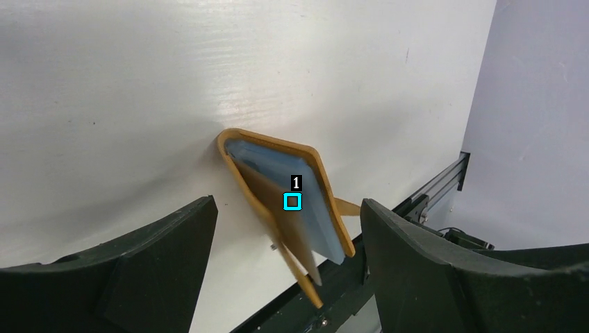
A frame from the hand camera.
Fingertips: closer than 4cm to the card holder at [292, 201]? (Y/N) Y
